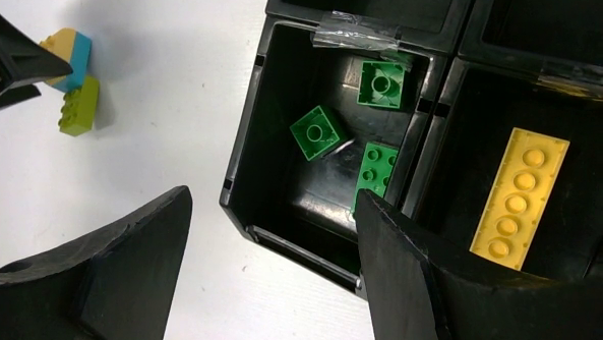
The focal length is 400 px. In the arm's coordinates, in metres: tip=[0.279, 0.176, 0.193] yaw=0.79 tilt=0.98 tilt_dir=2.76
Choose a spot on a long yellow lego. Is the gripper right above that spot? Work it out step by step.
Long yellow lego: at (534, 155)
Going straight down, the gripper lands at: (395, 171)
Offset right in the picture ≈ 0.088 m
Offset up in the picture ≈ 0.012 m
Picture right, in the arm's axes = (cos(yaw), sin(yaw)) = (cos(0.79), sin(0.79)) = (0.704, 0.710)
Picture up, in the arm's axes = (-sin(yaw), cos(yaw)) = (-0.710, 0.704)
Move = offset right * picture right + offset up * picture up = 0.088 * (0.704, 0.710) + 0.012 * (-0.710, 0.704) = (0.053, 0.071) m
Target = tip + move = (0.279, 0.176) + (0.053, 0.071) = (0.332, 0.247) m
Distance to move = sqrt(0.053^2 + 0.071^2) = 0.089 m
Lined up (within 0.02 m)? 0.089 >= 0.02, so no
